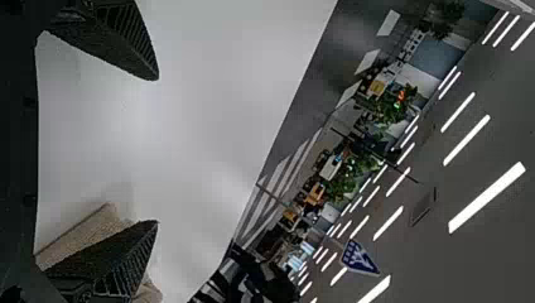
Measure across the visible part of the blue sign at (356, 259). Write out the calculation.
Physical size ≈ 44.6 cm
Edges: (345, 248), (373, 275)
Apparent size = sqrt((373 - 345)^2 + (275 - 248)^2) = 39 px
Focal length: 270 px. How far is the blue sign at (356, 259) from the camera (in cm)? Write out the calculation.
Distance = focal length * physical size / apparent size = 270 * 44.6 / 39 = 308.8 cm
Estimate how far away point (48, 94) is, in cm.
16.5
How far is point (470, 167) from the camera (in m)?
4.359
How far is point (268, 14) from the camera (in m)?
0.316
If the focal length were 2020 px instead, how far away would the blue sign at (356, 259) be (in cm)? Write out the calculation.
Distance = focal length * physical size / apparent size = 2020 * 44.6 / 39 = 2310.1 cm
